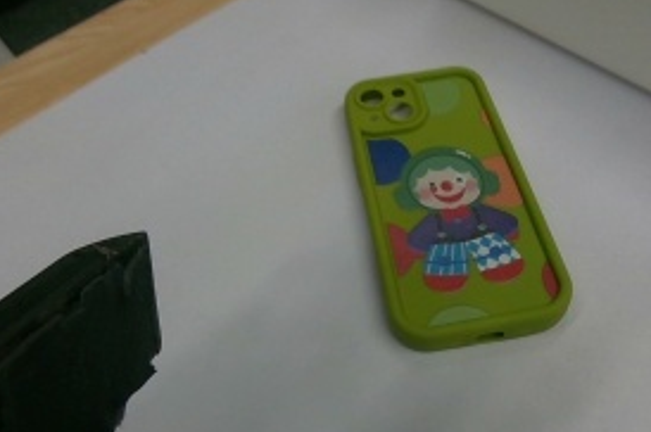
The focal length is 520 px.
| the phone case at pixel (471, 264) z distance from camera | 22 centimeters |
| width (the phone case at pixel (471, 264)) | 8 centimeters |
